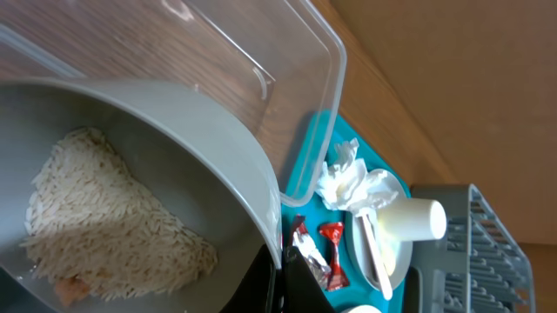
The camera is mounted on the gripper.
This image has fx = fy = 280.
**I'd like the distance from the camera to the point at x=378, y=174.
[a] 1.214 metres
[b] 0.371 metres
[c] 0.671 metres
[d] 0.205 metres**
[b]

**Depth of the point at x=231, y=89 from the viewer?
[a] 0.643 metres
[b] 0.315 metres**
[b]

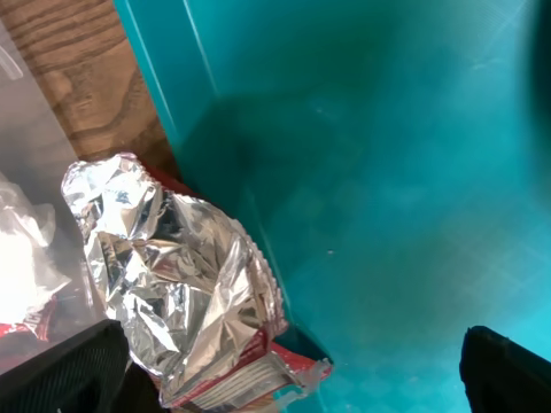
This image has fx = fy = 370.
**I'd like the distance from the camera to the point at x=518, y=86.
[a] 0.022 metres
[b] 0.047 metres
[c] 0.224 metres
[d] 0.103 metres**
[d]

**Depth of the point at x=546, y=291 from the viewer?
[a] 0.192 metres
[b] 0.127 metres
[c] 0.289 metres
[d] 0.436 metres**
[b]

